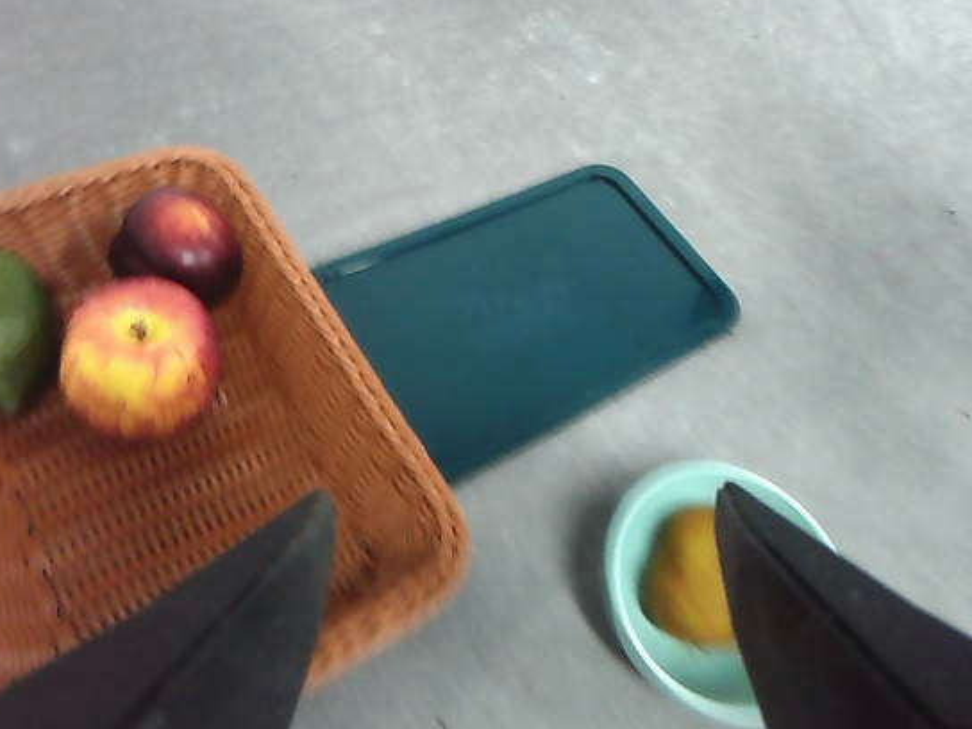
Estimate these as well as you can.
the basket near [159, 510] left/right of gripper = left
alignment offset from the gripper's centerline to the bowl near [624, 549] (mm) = 49 to the right, 190 down
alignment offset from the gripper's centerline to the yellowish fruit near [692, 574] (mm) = 79 to the right, 186 down
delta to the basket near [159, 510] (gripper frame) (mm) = 178 to the left, 154 down, 230 forward
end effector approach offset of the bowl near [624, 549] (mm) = 247
